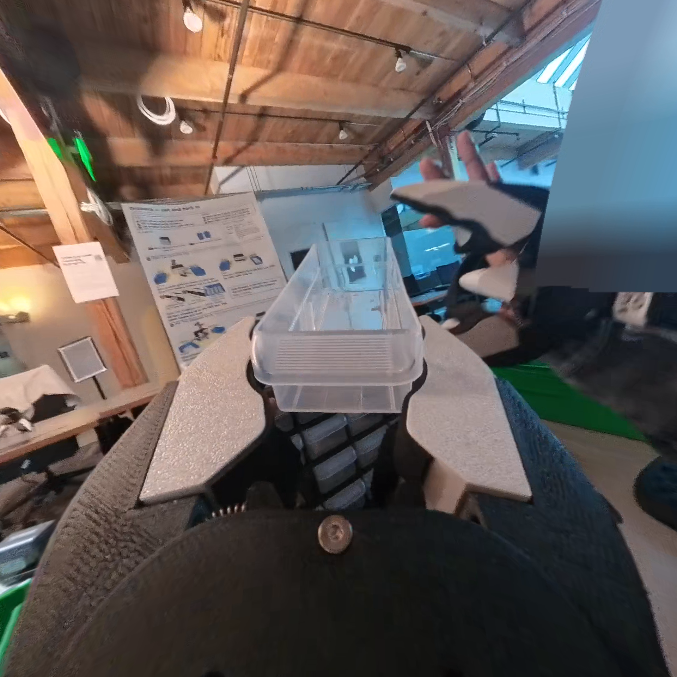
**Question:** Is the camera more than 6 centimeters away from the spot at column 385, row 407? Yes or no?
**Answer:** Yes.

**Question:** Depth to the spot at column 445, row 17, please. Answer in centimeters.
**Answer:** It's about 263.1 centimeters away.

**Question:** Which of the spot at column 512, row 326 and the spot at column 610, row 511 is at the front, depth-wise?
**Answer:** The spot at column 512, row 326 is nearer.

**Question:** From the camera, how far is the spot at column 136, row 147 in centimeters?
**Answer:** Its depth is about 344.5 centimeters.

